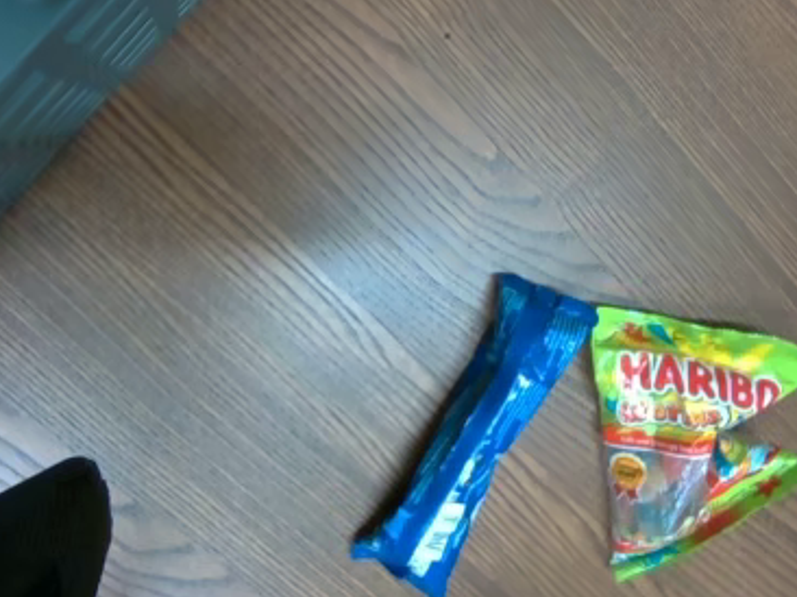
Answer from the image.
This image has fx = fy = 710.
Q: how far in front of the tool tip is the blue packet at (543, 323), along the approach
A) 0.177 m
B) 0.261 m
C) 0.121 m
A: B) 0.261 m
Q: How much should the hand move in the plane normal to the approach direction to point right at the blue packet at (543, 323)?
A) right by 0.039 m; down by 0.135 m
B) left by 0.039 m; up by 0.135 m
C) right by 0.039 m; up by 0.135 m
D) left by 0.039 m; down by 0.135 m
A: A) right by 0.039 m; down by 0.135 m
